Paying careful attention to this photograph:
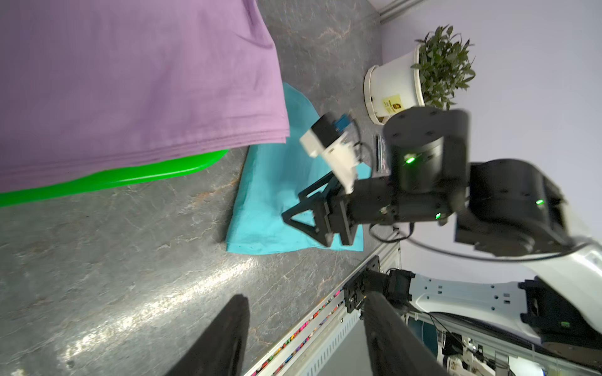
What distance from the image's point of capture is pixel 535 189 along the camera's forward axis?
19.2cm

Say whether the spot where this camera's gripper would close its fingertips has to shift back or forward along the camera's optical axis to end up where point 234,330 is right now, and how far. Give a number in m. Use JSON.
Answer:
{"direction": "back", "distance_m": 0.018}

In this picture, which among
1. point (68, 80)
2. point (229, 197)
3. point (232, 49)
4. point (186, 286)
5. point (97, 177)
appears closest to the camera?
point (68, 80)

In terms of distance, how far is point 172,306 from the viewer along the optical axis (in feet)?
0.80

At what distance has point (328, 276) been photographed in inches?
18.47

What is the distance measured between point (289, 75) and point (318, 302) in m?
0.43

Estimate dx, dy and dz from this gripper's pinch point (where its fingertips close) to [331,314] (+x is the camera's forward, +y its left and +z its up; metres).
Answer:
(0.379, -0.066, -0.222)

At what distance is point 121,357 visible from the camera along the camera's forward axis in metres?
0.21

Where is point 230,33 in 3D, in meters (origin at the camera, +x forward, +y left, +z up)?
(0.162, 0.055, 0.109)

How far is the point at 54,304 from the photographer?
0.18 meters

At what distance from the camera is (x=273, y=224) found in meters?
0.34

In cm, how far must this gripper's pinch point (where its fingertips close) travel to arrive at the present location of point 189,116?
12.4

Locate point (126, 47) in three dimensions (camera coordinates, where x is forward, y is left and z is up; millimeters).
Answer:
(122, 102, 75)

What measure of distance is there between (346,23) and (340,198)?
51.1 cm

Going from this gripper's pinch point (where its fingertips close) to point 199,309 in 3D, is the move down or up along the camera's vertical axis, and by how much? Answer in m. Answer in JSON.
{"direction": "down", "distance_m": 0.096}

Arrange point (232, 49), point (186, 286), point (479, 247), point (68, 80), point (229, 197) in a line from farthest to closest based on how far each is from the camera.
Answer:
point (229, 197) > point (186, 286) > point (479, 247) > point (232, 49) > point (68, 80)

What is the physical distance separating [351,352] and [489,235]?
0.48 meters

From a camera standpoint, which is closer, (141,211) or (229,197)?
(141,211)

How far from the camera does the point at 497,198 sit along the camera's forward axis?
0.654 ft

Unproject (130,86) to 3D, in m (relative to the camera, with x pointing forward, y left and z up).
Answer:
(0.122, 0.099, 0.054)

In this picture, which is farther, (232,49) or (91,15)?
(232,49)

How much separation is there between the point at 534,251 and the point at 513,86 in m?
0.59

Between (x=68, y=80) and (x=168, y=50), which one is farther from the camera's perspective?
(x=168, y=50)

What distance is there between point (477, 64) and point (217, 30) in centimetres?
75.3

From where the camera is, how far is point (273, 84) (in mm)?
171

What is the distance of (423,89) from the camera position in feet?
1.73

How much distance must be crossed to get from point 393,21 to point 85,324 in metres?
0.97
